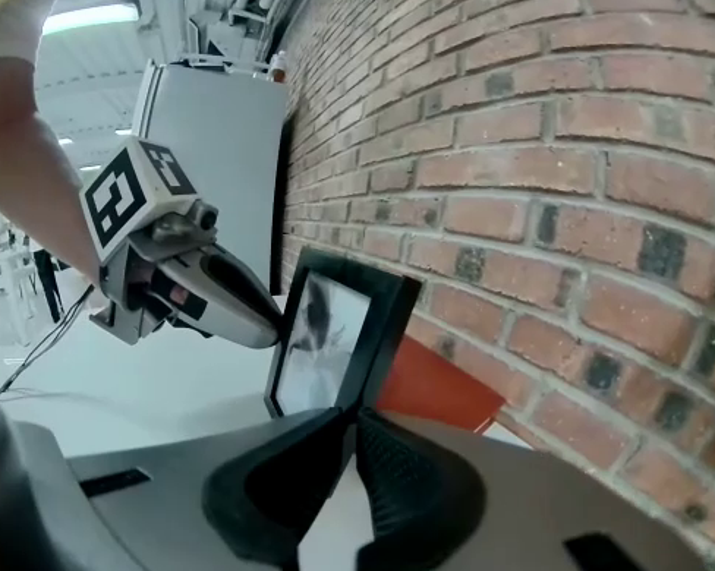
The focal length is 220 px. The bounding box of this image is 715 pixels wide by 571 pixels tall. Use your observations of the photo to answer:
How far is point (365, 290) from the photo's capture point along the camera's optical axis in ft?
0.379

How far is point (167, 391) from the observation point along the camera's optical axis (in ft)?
0.633

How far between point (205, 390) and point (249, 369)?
63 millimetres

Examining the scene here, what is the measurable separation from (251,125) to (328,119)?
34.9cm

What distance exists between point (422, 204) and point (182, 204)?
0.978 ft

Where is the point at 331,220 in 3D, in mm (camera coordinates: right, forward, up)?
(-66, 563, 169)

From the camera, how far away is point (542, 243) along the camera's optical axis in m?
0.186

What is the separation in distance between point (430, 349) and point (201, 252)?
0.306 m

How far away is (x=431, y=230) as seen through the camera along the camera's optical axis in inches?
12.11

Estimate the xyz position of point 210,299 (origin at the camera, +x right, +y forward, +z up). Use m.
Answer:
(-0.104, 0.140, -0.009)

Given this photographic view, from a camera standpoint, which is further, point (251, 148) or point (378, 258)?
point (251, 148)

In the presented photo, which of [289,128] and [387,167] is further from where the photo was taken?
[289,128]

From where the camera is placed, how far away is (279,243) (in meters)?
1.022

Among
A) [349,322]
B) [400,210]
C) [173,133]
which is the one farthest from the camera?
[173,133]

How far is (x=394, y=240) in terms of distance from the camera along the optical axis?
37.4 cm

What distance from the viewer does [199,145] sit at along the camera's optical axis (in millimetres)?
619

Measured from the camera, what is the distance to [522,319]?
0.205 metres

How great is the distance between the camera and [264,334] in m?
0.162

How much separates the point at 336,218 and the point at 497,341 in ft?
1.472

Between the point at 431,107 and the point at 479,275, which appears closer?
the point at 479,275

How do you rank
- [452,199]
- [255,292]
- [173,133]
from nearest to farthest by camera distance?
[255,292] < [452,199] < [173,133]

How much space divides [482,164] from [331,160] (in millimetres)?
434

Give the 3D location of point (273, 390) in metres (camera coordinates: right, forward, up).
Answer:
(-0.071, 0.167, -0.087)
